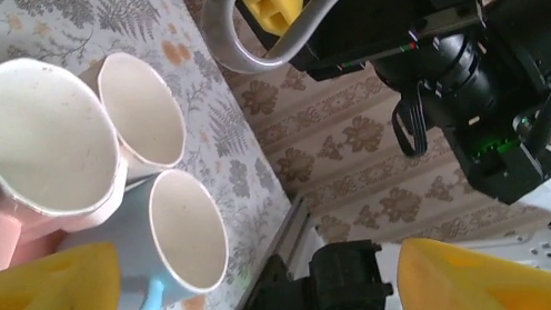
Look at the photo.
**Question:** Seen from the camera, which direction should I sweep my arm to get from the blue mug @ (182, 235) over to the pink mug @ (41, 151): right or left?
**Answer:** left

**Question:** Which way should I slide the crop box to centre the blue mug @ (182, 235), right or left?
**Answer:** left

**Question:** If a spotlight sweeping sideways lit the cream mug @ (144, 112) first and then the pink mug @ (41, 151), which way was it moving, left or right?
**Answer:** left

**Question:** On a round trip from its current spot to the cream mug @ (144, 112) and back, does the gripper's outbound leg head left in the camera view?
**Answer:** yes

**Question:** In a top-to-bottom list of what's in the photo, would the blue mug @ (182, 235) be placed ahead of the cream mug @ (144, 112)?
**Answer:** no

